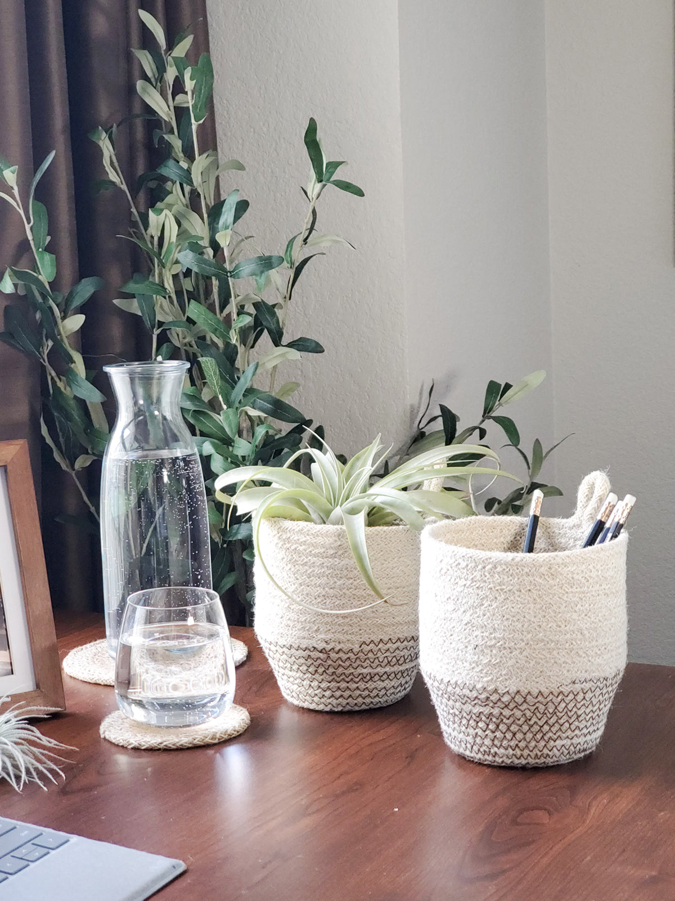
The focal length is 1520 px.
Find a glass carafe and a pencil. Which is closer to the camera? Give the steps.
Glass carafe: pixel (149, 493), depth: about 125.5 cm
Pencil: pixel (533, 521), depth: about 112.4 cm
Compare the depths: 112.4 < 125.5
Closer: pencil
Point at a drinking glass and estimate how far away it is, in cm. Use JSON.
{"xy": [175, 657], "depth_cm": 111.6}
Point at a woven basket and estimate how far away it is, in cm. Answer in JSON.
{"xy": [522, 634], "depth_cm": 103.2}
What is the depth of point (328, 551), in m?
1.15
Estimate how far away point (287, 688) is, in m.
1.20
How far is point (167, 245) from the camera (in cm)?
151.5
